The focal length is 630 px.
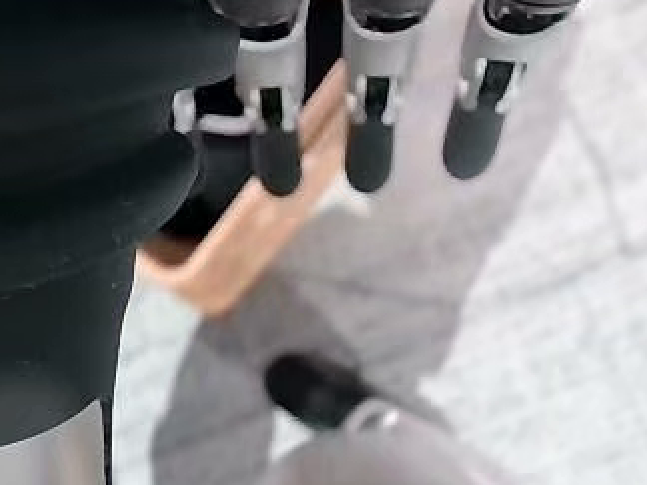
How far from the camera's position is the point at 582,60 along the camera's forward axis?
673 millimetres

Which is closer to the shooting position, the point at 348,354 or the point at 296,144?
the point at 296,144

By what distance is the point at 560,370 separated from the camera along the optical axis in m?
0.59

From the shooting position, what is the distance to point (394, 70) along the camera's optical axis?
17.3 cm

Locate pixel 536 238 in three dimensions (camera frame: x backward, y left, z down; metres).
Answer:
(-0.626, -0.201, -0.001)

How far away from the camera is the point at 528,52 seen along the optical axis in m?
0.16

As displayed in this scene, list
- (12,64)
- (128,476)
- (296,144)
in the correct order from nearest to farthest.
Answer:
(12,64), (296,144), (128,476)

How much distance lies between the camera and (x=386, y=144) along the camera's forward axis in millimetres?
195

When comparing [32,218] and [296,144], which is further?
[296,144]

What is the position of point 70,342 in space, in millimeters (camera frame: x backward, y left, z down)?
(-61, 25, 10)

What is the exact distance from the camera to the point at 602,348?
1.934 ft

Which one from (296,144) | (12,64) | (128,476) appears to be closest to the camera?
(12,64)

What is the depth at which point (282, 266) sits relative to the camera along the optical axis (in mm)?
648

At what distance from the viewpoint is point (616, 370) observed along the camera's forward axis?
0.58 meters

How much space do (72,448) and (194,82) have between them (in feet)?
0.13

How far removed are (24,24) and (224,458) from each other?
0.60m

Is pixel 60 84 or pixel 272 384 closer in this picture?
pixel 60 84

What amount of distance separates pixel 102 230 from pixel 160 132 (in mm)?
13

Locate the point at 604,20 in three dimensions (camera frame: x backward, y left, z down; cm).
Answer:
(-68.2, -27.0, -21.0)

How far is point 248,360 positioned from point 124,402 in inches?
5.49

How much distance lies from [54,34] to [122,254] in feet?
0.07

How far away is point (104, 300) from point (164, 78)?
0.87 inches

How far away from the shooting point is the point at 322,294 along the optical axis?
2.078 feet
